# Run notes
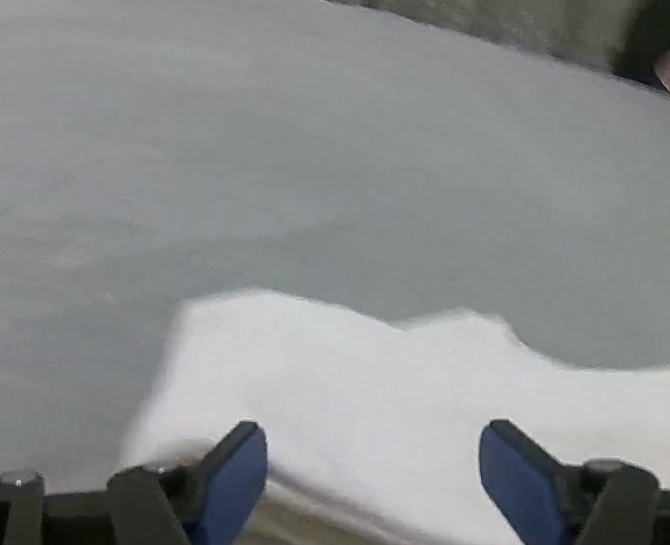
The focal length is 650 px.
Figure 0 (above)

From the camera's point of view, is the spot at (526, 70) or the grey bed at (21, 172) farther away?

spot at (526, 70)

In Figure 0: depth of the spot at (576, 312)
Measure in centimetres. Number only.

34.7

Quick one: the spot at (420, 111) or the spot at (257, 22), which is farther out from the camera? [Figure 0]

spot at (257, 22)

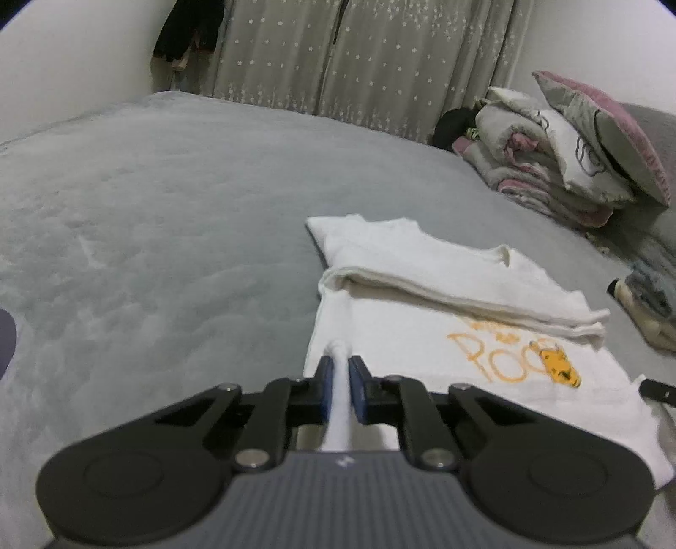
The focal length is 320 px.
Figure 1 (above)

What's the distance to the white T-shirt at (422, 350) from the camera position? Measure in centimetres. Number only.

21.0

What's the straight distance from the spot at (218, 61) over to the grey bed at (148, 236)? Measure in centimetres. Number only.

246.1

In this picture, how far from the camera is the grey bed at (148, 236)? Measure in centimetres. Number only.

24.2

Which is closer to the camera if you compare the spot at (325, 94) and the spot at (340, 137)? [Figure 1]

spot at (340, 137)

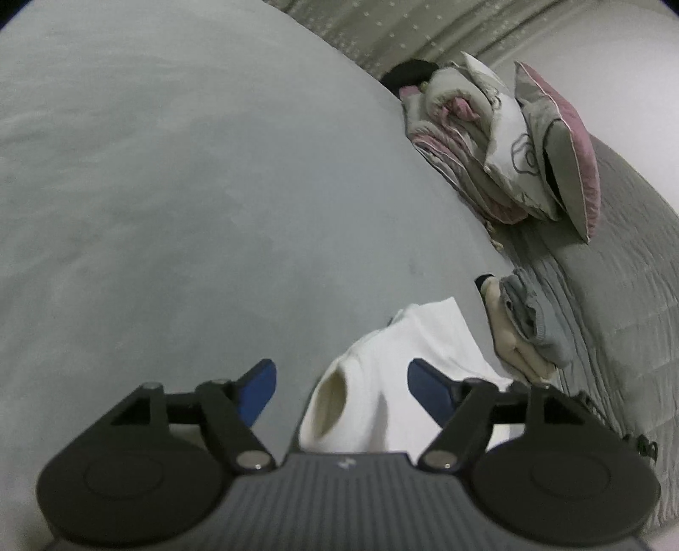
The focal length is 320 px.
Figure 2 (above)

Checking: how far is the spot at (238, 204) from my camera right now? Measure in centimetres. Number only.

22.7

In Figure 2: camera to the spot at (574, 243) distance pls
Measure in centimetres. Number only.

81.1

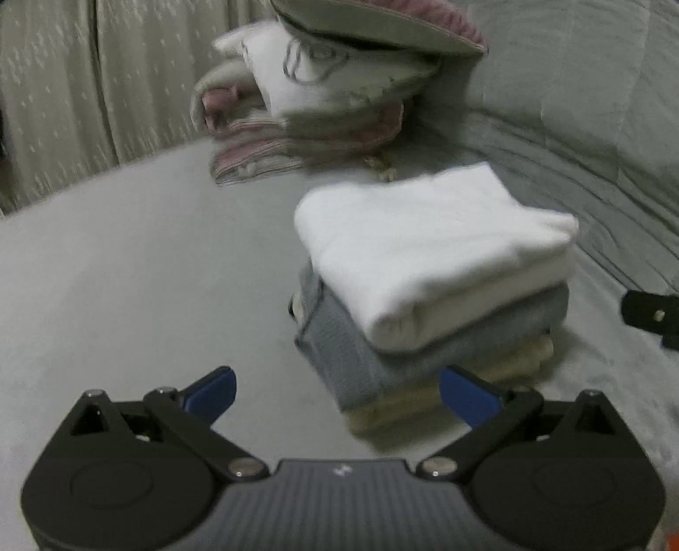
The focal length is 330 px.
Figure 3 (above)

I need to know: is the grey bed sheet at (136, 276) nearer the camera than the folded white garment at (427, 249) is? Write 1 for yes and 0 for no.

0

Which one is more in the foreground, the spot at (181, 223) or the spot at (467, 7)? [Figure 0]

spot at (181, 223)

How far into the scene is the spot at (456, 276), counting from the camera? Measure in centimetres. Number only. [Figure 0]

35.5

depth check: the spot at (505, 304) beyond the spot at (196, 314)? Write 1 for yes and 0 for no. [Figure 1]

1

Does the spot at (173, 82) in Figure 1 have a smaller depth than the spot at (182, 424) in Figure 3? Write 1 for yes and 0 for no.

0

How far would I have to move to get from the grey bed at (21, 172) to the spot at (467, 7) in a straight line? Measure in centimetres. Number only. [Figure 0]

207.9

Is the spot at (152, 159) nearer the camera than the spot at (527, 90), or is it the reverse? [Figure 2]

spot at (152, 159)

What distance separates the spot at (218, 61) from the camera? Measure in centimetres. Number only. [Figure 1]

177.6

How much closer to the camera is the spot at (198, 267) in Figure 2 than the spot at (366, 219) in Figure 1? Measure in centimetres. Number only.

20.7

